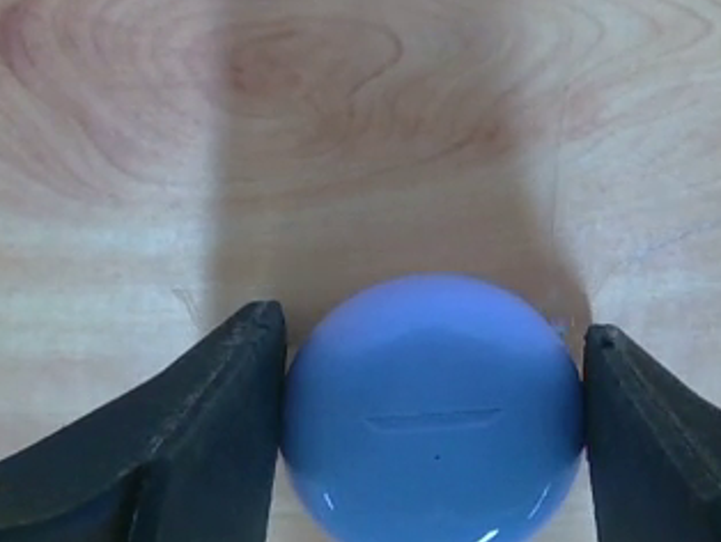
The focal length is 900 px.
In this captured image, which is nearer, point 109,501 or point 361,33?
point 109,501

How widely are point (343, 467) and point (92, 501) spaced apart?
6.4cm

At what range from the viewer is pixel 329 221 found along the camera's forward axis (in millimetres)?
150

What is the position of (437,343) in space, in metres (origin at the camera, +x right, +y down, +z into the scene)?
(0.011, 0.011, 0.133)

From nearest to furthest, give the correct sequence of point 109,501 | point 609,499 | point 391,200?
1. point 109,501
2. point 609,499
3. point 391,200

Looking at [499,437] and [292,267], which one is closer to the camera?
[499,437]

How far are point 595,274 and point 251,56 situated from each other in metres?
0.07

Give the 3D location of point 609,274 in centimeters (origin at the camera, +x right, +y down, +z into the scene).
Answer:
(4.3, 0.1, 15.1)

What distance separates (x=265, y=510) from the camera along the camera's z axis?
137mm

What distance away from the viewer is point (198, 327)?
0.509 ft

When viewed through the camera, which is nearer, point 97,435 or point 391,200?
point 97,435

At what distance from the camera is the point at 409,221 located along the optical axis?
0.491 feet

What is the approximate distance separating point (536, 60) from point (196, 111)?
5.5cm

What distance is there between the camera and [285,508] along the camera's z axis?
16.4 cm

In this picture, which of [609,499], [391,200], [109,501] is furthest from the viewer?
[391,200]

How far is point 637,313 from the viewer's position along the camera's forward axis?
0.502 feet

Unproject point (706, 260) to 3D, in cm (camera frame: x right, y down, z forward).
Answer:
(6.0, -0.2, 15.0)

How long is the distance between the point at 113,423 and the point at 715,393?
0.11m

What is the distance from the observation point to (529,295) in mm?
153

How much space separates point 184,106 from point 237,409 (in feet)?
0.18

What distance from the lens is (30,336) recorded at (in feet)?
0.51

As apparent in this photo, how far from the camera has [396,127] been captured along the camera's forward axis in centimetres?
14.6

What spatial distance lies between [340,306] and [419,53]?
42 mm
